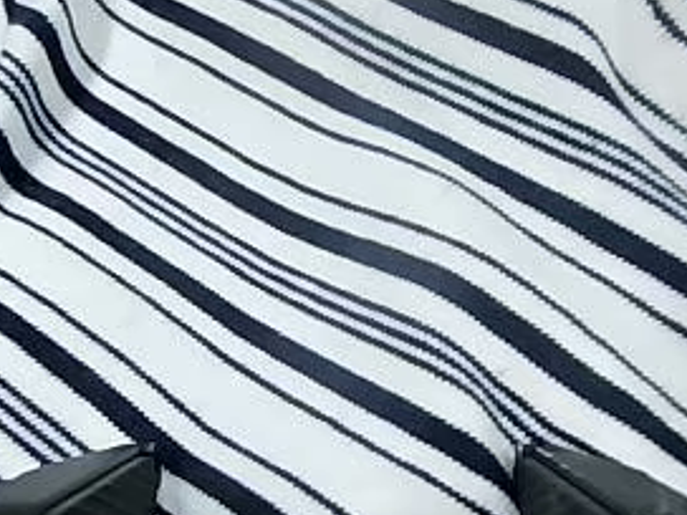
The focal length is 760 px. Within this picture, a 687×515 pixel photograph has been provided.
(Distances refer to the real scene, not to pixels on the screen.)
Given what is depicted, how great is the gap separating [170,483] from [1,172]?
6.2cm

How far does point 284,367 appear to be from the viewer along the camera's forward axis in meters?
0.109

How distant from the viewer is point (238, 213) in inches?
4.95

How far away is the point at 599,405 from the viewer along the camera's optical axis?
0.332 ft

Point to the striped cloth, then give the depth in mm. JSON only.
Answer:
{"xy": [377, 188], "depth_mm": 126}

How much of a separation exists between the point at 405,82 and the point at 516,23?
0.068ft

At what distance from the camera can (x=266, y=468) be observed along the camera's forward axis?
0.100 m

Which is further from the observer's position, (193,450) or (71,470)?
(193,450)

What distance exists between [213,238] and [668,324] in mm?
69

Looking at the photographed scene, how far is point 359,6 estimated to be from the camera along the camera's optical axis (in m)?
0.145

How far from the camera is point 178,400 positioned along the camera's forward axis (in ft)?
0.352

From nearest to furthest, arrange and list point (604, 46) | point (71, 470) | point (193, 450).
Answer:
1. point (71, 470)
2. point (193, 450)
3. point (604, 46)

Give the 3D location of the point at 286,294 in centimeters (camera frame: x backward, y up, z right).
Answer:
(-11.6, -0.6, -0.9)

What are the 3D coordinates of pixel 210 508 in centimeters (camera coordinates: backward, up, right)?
(-9.7, -3.3, -1.8)

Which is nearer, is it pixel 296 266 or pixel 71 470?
pixel 71 470

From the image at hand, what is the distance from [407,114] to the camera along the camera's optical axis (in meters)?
0.133

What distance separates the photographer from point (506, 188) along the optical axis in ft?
0.403
